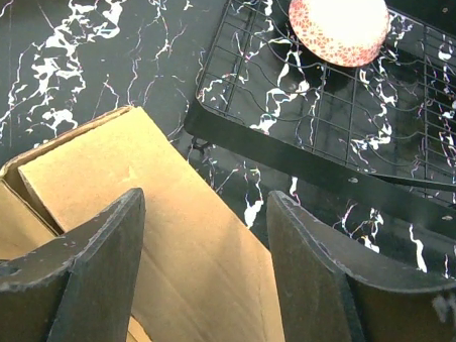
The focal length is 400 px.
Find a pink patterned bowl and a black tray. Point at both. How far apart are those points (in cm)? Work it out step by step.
Pink patterned bowl: at (339, 17), depth: about 40.8 cm
Black tray: at (383, 133), depth: about 44.4 cm
Difference across the image: about 13.4 cm
Depth difference = 44.4 - 40.8 = 3.6 cm
Distance = sqrt(difference across the image^2 + depth difference^2) = sqrt(13.4^2 + 3.6^2) = 13.9 cm
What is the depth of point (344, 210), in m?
0.388
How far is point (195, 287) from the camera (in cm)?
15.3
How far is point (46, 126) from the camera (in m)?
0.344
